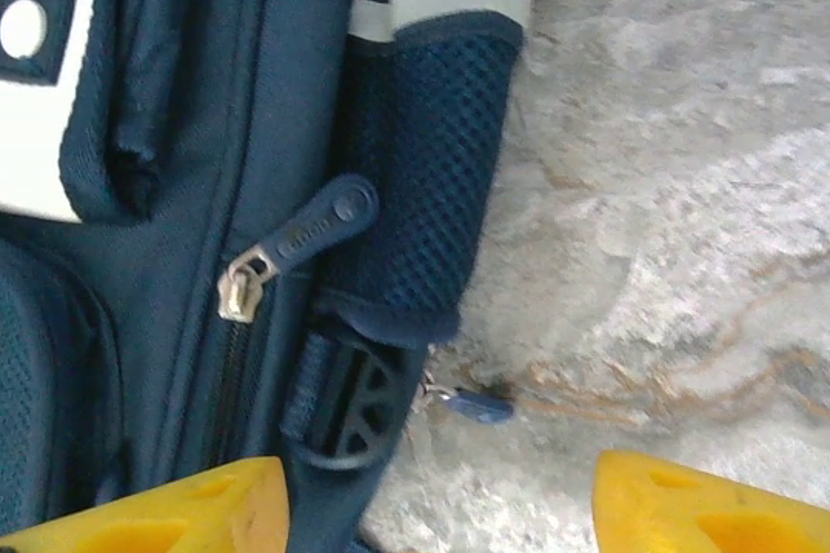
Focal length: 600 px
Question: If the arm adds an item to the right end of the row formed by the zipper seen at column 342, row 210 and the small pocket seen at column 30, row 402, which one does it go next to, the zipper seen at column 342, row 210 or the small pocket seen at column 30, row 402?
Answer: the zipper

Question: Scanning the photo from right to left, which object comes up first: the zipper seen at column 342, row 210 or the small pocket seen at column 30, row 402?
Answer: the zipper

